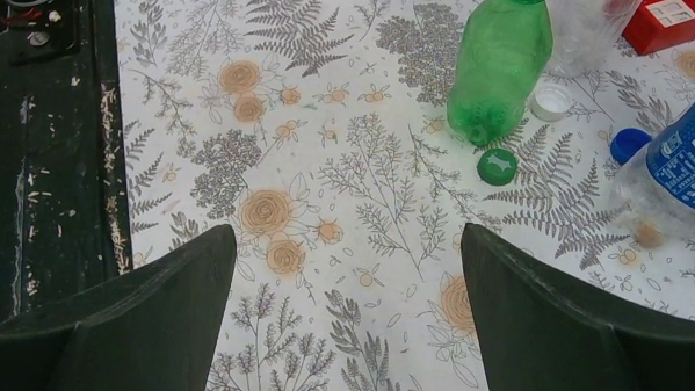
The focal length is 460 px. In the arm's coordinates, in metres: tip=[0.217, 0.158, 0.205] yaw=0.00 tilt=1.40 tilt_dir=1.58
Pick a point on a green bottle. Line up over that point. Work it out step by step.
Green bottle: pixel (500, 63)
Where the gripper would land: (359, 345)
Offset right in the picture ≈ 0.095 m
Offset up in the picture ≈ 0.156 m
Picture right, in the arm's axes = (cos(yaw), sin(yaw)) = (cos(0.00), sin(0.00)) = (1.000, 0.000)
Picture up, in the arm's axes = (-sin(yaw), cos(yaw)) = (0.000, 1.000)
Move = offset right · picture right + offset up · picture up = 0.095 · (1.000, 0.000) + 0.156 · (0.000, 1.000) = (0.095, 0.156) m
New position = tip + move = (0.217, 0.158) + (0.095, 0.156) = (0.312, 0.314) m
Length of the move = √(0.095² + 0.156²) = 0.183 m
Lined up before moving (within 0.02 m)? 0.183 ≥ 0.02, so no
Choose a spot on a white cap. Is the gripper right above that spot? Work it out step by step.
White cap: pixel (550, 102)
Where the gripper would land: (359, 345)
Offset right in the picture ≈ 0.167 m
Offset up in the picture ≈ 0.198 m
Picture right, in the arm's axes = (cos(yaw), sin(yaw)) = (cos(0.00), sin(0.00)) = (1.000, 0.000)
Picture up, in the arm's axes = (-sin(yaw), cos(yaw)) = (0.000, 1.000)
Move = offset right · picture right + offset up · picture up = 0.167 · (1.000, 0.000) + 0.198 · (0.000, 1.000) = (0.167, 0.198) m
New position = tip + move = (0.217, 0.158) + (0.167, 0.198) = (0.384, 0.356) m
Length of the move = √(0.167² + 0.198²) = 0.259 m
Lined up (within 0.02 m)? 0.259 ≥ 0.02, so no
